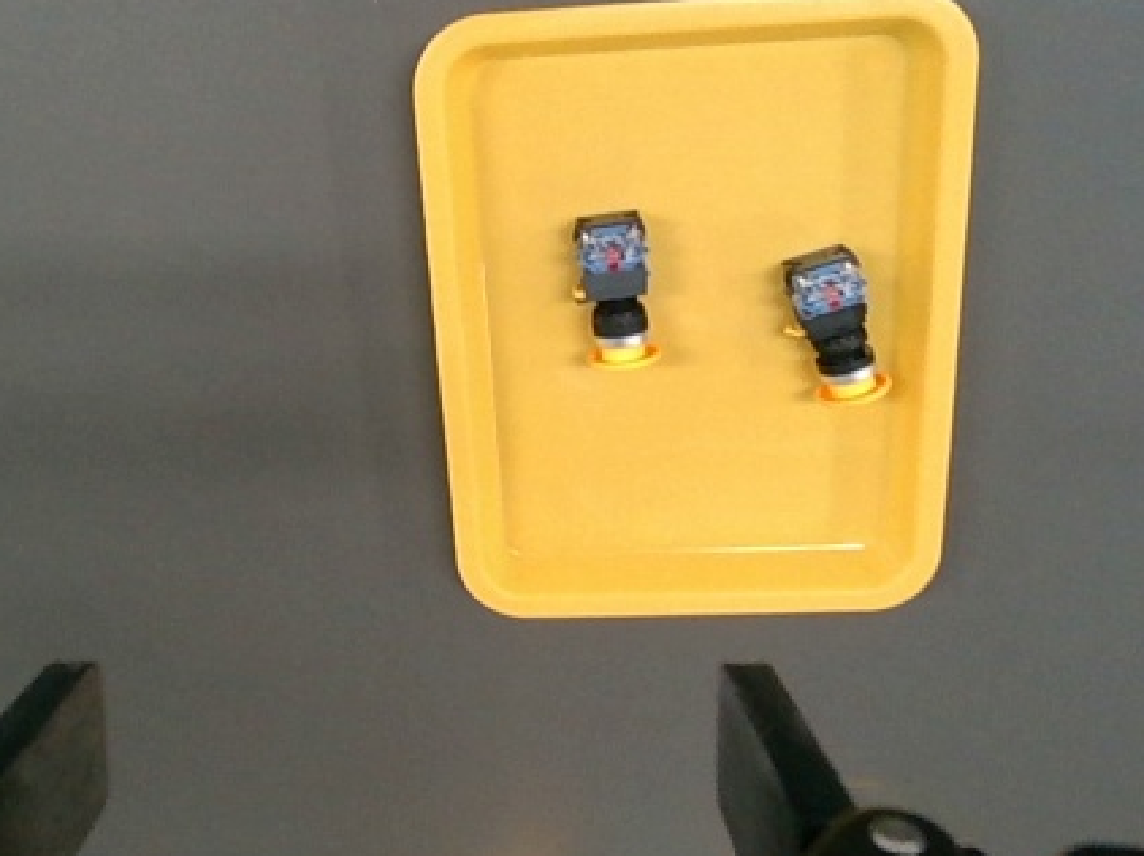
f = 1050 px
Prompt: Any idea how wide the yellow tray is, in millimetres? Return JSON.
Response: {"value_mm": 264}

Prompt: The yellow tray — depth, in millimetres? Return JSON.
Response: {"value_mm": 527}

